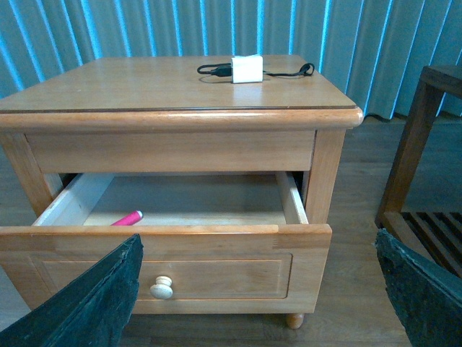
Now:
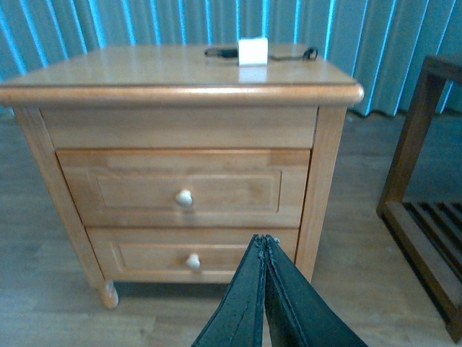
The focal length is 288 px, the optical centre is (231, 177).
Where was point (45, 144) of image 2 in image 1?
[32, 169]
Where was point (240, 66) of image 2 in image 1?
[235, 83]
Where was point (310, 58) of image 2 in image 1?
[306, 74]
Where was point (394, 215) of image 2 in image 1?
[393, 225]
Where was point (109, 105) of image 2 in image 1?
[98, 131]
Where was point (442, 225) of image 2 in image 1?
[442, 236]
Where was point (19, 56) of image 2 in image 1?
[11, 63]
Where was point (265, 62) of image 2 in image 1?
[260, 80]
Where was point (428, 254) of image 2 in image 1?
hidden
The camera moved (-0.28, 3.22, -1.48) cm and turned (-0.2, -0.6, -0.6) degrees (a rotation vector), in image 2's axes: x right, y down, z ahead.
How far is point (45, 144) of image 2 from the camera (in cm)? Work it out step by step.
Same point in image 1: (32, 169)
Lens distortion: small
Corrected for the turn = (32, 169) rotated by (0.2, 0.6, 0.6) degrees = (37, 166)
Parallax in y = 166 - 144 = 22 px
Pixels from centre = 166 - 177 = -11 px
Depth = (focal length × move down - pixels from centre × move ahead) / parallax = (288 × 3.22 - (-11) × (-1.48)) / 22 = (927.36 - 16.28) / 22 = 911.08 / 22 = 41.4 cm
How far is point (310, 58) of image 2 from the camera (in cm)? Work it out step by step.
Same point in image 1: (306, 74)
Lens distortion: small
Corrected for the turn = (306, 74) rotated by (0.2, 0.6, 0.6) degrees = (310, 73)
Parallax in y = 73 - 58 = 15 px
Pixels from centre = 73 - 177 = -104 px
Depth = (focal length × move down - pixels from centre × move ahead) / parallax = (288 × 3.22 - (-104) × (-1.48)) / 15 = (927.36 - 153.92) / 15 = 773.44 / 15 = 51.6 cm
